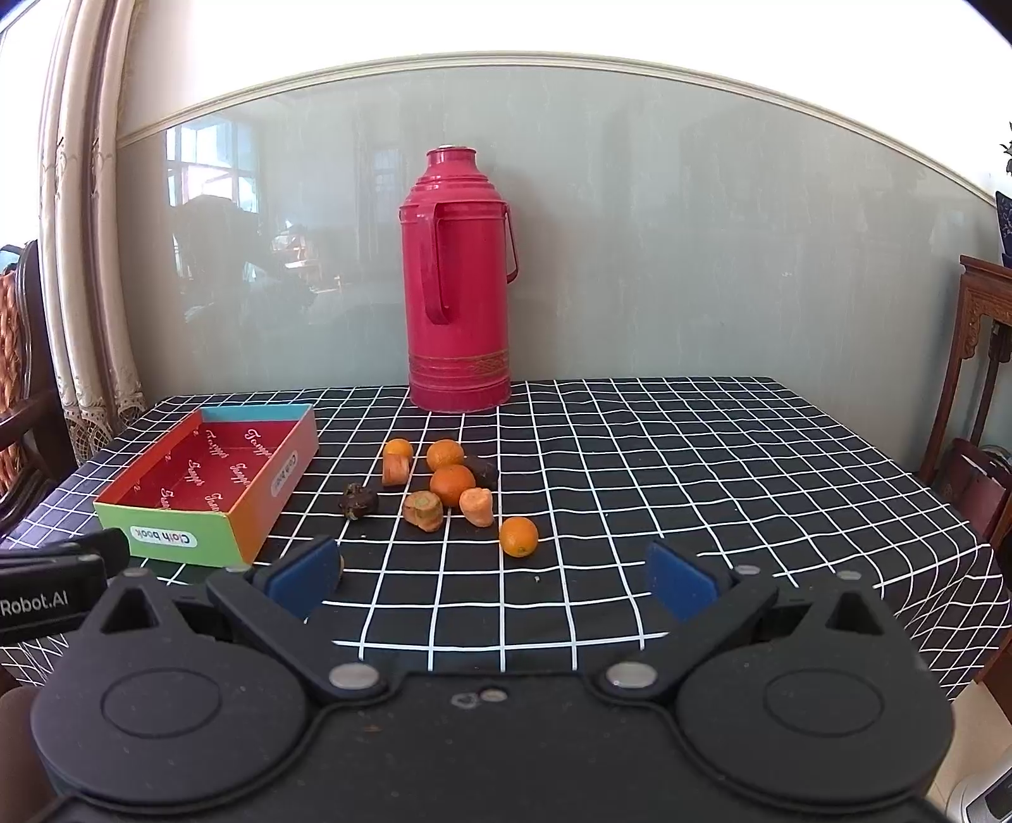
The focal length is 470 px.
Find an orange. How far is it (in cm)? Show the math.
Location: (518, 535)
Edges: (518, 516), (518, 557)
Size in pixels = 557 - 516 = 41 px
True size ≈ 3.1 cm
Distance from the camera = focal length · true size / size in pixels = 470 · 3.1 / 41 = 35.5 cm
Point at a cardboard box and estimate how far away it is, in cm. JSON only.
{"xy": [202, 498], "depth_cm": 42.4}
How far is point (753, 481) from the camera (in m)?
0.442
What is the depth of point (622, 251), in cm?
69.3
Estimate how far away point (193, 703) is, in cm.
4.3
